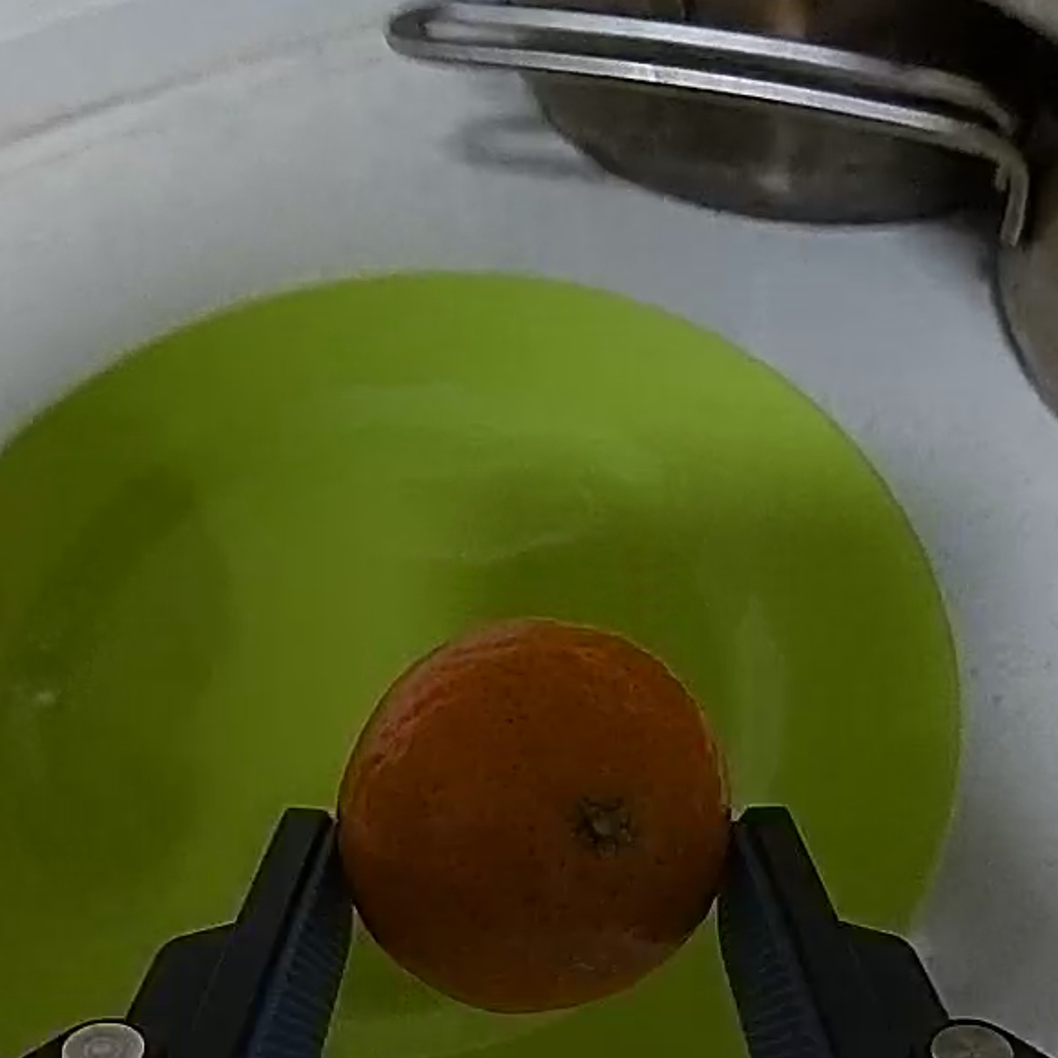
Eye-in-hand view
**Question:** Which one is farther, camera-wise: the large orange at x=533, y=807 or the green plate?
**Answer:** the green plate

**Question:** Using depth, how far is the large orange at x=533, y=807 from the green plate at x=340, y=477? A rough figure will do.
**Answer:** 7 inches

